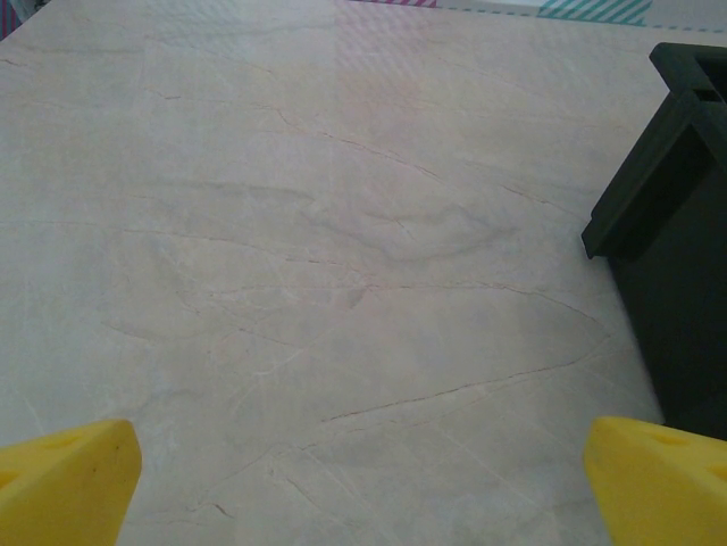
Looking from the camera, how much further away is the spot at pixel column 73, row 328 than the spot at pixel column 352, row 453?
[a] 4.0 cm
[b] 7.0 cm
[c] 2.3 cm
c

So how far away from us is the spot at pixel column 331, row 370 in this picture?
[a] 16.3 cm
[b] 24.7 cm
a

Depth to the spot at pixel column 304, row 429, please.
[a] 22.9 cm
[b] 15.0 cm
b

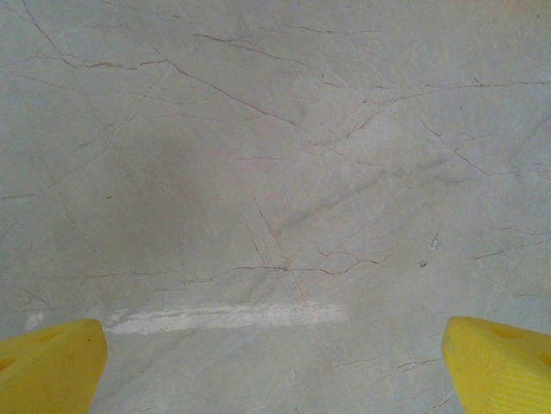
Looking from the camera, how much further away is the spot at pixel column 287, row 58 than the spot at pixel column 15, row 288?
[a] 1.3 cm
[b] 2.3 cm
[c] 4.0 cm
[d] 0.8 cm
b

So how far away from us is the spot at pixel column 370, row 362 in this picture?
[a] 9.3 cm
[b] 18.4 cm
[c] 13.1 cm
b

Depth to the spot at pixel column 535, row 257, please.
[a] 10.4 cm
[b] 21.8 cm
b

